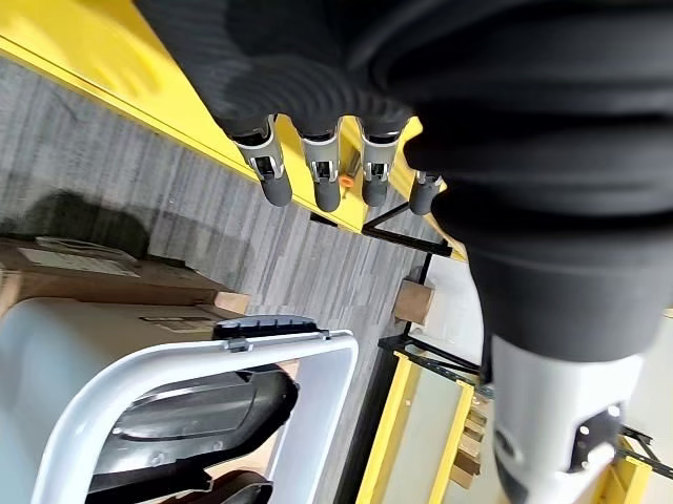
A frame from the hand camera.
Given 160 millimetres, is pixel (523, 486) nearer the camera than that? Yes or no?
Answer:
Yes.
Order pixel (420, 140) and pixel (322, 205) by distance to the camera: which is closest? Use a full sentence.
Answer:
Measured from the camera, the closer of pixel (420, 140) and pixel (322, 205) is pixel (420, 140).
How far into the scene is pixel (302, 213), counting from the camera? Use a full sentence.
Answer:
The camera is separated from pixel (302, 213) by 1027 millimetres.
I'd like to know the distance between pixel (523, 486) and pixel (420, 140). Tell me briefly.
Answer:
Straight-line distance, pixel (523, 486) to pixel (420, 140): 79 millimetres.
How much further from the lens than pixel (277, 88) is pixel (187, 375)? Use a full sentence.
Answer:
Pixel (187, 375) sits deeper in the scene than pixel (277, 88), by 194 millimetres.
